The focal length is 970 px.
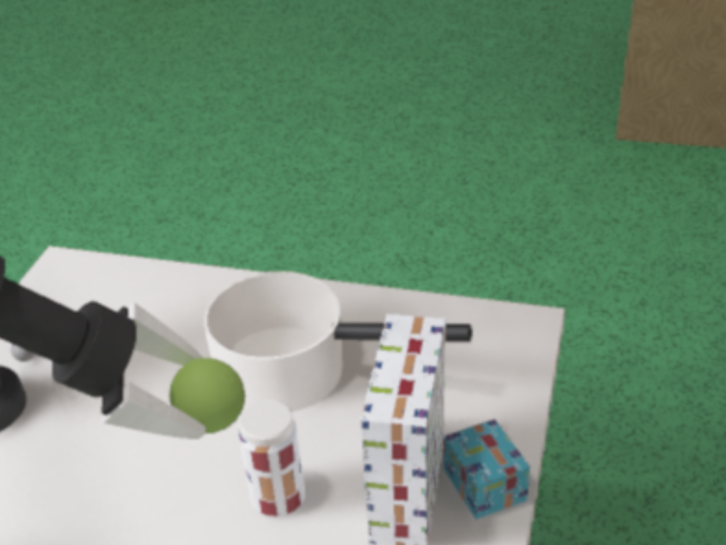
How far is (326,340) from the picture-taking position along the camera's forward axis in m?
1.17

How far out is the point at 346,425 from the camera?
1.18m

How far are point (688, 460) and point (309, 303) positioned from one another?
102.4 centimetres

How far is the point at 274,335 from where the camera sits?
1.31 m

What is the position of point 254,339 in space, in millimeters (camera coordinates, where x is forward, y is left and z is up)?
(1306, 148, -90)

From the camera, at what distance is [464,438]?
1071 millimetres

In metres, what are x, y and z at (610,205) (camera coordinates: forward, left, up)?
(2.662, -0.669, 0.179)

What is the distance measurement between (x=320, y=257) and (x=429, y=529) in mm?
1541

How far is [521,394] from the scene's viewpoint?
3.953ft

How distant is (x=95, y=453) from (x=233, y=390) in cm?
49.2

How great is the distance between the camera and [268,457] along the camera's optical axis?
39.39 inches

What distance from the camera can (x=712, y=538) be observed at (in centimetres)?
178.1

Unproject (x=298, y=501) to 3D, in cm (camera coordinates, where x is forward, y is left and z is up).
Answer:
(106.3, 7.2, -25.5)

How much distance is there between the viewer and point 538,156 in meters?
2.89

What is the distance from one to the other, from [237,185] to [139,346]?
211.9cm

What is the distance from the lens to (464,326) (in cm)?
112.3
